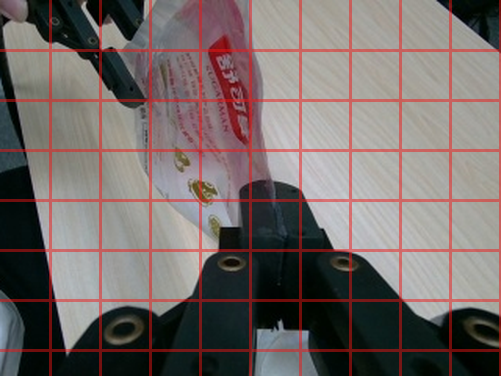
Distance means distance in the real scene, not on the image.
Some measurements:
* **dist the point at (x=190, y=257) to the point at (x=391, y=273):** 18 centimetres
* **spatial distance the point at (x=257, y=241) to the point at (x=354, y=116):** 36 centimetres
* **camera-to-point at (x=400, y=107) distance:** 41 centimetres
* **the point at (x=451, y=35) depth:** 48 centimetres
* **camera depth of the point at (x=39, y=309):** 37 centimetres
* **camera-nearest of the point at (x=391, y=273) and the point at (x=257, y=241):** the point at (x=257, y=241)
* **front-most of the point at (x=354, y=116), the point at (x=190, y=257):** the point at (x=190, y=257)
